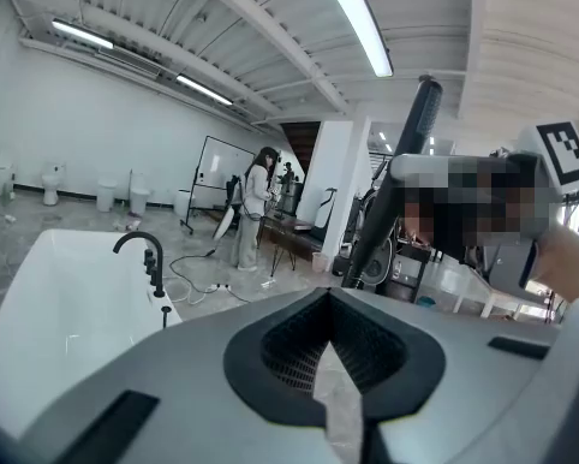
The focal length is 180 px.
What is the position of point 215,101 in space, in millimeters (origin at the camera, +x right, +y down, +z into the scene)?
(-1990, -3143, 3790)

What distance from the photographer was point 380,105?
2.157 meters

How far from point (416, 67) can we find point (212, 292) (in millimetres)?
3269

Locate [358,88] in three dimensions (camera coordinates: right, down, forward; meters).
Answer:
(0.948, -2.100, 2.013)

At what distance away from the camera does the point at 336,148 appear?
10.879ft

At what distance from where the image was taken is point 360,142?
2446mm

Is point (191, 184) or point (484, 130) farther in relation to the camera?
point (191, 184)

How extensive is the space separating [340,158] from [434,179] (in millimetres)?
3703

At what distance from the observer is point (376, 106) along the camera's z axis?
7.212 ft

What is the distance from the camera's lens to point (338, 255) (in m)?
3.003

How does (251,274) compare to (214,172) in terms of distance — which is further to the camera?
(214,172)

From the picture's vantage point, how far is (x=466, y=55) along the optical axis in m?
0.682

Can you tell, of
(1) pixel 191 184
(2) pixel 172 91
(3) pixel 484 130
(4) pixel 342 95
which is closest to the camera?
(3) pixel 484 130

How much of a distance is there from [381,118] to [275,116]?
7.945ft

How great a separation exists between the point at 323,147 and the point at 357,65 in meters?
1.768

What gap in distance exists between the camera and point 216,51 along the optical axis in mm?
1873

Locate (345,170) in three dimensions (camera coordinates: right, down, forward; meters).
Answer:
(0.869, -0.974, 2.646)

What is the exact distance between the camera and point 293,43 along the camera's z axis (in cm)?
144.1

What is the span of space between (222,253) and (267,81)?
293.8 centimetres

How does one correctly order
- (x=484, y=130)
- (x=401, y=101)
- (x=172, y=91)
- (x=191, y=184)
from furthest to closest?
(x=191, y=184), (x=172, y=91), (x=401, y=101), (x=484, y=130)

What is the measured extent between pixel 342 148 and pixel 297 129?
4.579 ft

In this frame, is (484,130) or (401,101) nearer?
(484,130)

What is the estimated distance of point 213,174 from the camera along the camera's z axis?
328.8cm
